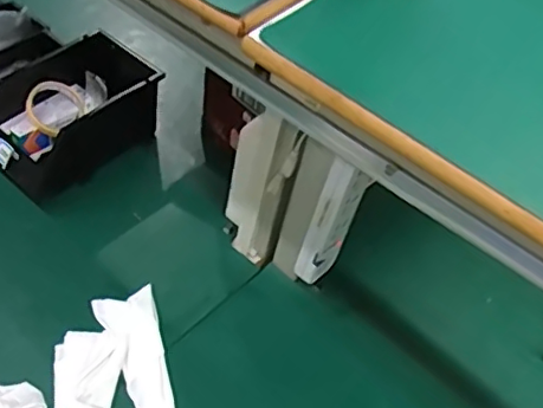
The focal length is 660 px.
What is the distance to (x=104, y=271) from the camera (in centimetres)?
87.3

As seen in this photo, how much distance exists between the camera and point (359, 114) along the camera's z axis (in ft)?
1.565

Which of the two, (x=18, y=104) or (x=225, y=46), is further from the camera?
(x=18, y=104)

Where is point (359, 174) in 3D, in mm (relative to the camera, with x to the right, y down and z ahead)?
(90, -30, 728)

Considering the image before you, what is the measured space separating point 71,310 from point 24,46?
1.623 feet

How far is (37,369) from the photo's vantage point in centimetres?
76.5

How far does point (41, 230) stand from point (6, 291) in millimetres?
112

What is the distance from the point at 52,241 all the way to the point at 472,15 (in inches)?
23.89

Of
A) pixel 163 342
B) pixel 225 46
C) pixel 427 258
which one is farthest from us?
pixel 427 258

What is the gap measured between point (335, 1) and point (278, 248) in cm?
39.9

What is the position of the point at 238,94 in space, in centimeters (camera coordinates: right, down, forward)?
(-5.1, -15.9, 98.1)

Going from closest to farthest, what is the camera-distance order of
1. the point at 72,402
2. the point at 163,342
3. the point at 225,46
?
the point at 225,46 → the point at 72,402 → the point at 163,342

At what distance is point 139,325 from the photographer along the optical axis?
2.726 feet

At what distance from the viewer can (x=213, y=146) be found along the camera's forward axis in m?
1.079

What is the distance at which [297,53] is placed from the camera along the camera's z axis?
21.42 inches

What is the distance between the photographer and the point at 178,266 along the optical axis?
0.909 meters

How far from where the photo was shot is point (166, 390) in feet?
2.577

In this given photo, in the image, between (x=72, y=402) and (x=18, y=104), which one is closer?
(x=72, y=402)

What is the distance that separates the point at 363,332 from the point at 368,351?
0.027 meters

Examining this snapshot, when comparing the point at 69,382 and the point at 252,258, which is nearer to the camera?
the point at 69,382

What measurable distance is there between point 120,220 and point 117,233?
24 millimetres

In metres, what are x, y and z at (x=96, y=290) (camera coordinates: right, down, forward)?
(-0.234, 0.115, 0.851)

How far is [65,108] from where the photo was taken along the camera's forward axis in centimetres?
102.9
